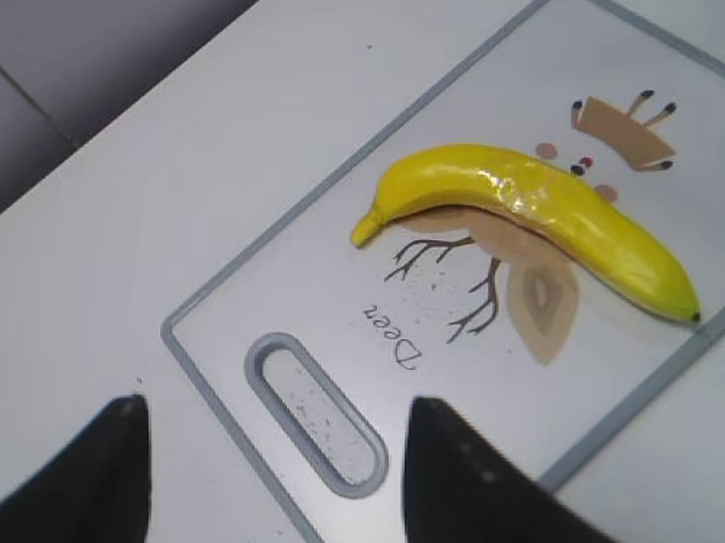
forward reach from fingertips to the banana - 11.3 inches.
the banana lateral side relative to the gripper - Right.
